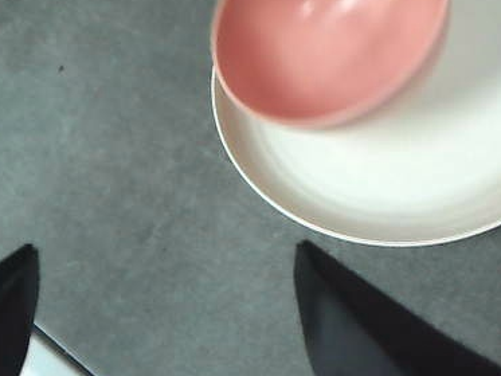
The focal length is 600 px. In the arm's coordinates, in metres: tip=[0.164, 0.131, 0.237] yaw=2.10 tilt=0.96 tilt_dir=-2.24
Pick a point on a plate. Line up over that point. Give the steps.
Plate: pixel (476, 148)
Where the gripper would land: (365, 373)
Error right in the image ≈ 0.071 m
Error up in the image ≈ 0.104 m
Image right, in the arm's axes = (cos(yaw), sin(yaw)) = (cos(2.10), sin(2.10)) = (-0.505, 0.863)
Image up, in the arm's axes = (-sin(yaw), cos(yaw)) = (-0.863, -0.505)
Move = error right × image right + error up × image up = 0.071 × (-0.505, 0.863) + 0.104 × (-0.863, -0.505) = (-0.126, 0.009) m
New position = tip + move = (0.164, 0.131) + (-0.126, 0.009) = (0.038, 0.140) m
Distance to move = √((-0.126)² + 0.009²) = 0.126 m
Already lined up (within 0.02 m)? 0.126 ≥ 0.02, so no
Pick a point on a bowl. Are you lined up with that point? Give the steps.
Bowl: pixel (329, 14)
Where the gripper would land: (365, 373)
Error right in the image ≈ 0.015 m, ignoring height (the point only appears left of the landing spot because of the viewpoint)
Error up in the image ≈ 0.181 m
Image right, in the arm's axes = (cos(yaw), sin(yaw)) = (cos(2.10), sin(2.10)) = (-0.505, 0.863)
Image up, in the arm's axes = (-sin(yaw), cos(yaw)) = (-0.863, -0.505)
Move = error right × image right + error up × image up = 0.015 × (-0.505, 0.863) + 0.181 × (-0.863, -0.505) = (-0.164, -0.078) m
New position = tip + move = (0.164, 0.131) + (-0.164, -0.078) = (0.000, 0.053) m
Distance to move = √((-0.164)² + (-0.078)²) = 0.182 m
Lined up (within 0.02 m)? 0.182 ≥ 0.02, so no
